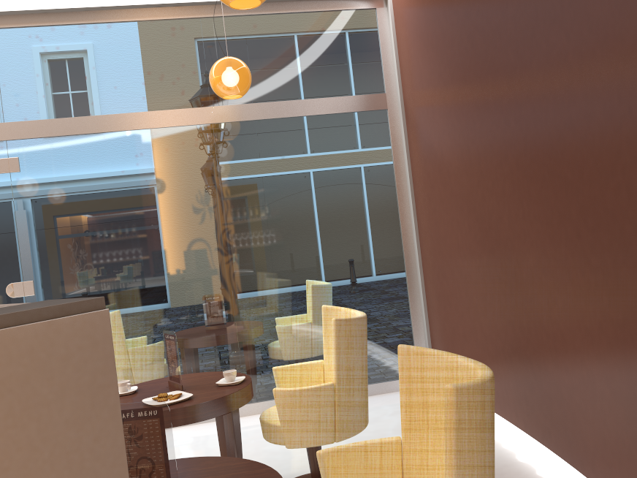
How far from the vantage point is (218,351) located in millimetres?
5497

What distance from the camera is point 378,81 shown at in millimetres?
5743

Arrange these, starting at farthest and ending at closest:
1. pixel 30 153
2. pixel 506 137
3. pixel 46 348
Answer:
pixel 30 153 > pixel 506 137 > pixel 46 348

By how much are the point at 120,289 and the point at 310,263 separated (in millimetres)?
1596

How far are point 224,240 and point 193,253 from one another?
28 cm

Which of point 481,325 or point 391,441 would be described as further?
point 481,325

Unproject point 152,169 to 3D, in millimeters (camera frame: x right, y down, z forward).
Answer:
(-1383, -575, 5422)

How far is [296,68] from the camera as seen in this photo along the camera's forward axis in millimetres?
5625

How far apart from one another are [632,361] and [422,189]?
3.01 metres

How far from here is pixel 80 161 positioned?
5.33 metres

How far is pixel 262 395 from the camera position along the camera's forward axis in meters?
5.55

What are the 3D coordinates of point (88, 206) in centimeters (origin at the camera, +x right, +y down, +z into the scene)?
(-189, -27, 534)

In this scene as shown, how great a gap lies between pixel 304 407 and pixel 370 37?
3.58 m

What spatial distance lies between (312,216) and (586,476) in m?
3.11

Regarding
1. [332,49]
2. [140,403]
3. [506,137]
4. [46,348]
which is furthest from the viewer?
[332,49]

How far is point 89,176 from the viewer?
5.34 meters

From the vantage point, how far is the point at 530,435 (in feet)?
12.8

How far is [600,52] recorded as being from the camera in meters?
2.59

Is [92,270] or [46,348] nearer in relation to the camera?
[46,348]

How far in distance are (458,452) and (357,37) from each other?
4.59 m

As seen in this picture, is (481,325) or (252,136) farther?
(252,136)

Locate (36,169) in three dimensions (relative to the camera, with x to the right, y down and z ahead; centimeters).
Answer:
(-228, -56, 528)

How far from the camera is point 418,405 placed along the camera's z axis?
239 cm
